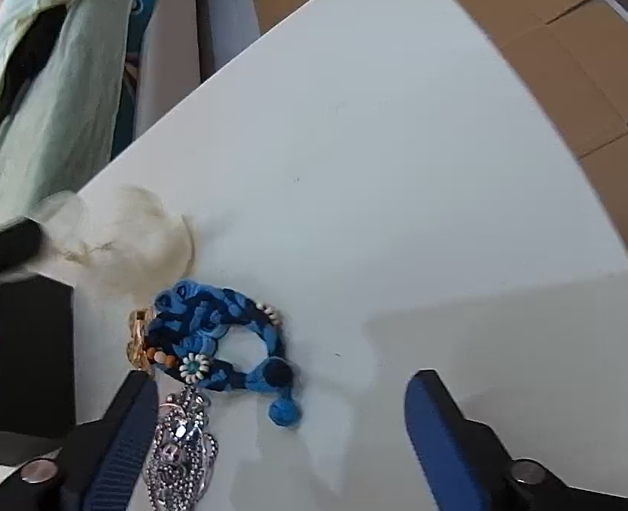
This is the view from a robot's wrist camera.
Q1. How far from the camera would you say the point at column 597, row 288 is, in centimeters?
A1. About 11.6 centimetres from the camera.

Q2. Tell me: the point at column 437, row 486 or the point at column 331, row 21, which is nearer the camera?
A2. The point at column 437, row 486 is closest.

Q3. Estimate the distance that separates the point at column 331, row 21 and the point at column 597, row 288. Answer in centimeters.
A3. Somewhere around 19.1 centimetres.

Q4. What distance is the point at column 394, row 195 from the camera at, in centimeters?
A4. Its depth is about 17.1 centimetres.

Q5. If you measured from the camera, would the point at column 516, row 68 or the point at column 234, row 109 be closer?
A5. The point at column 234, row 109 is closer to the camera.

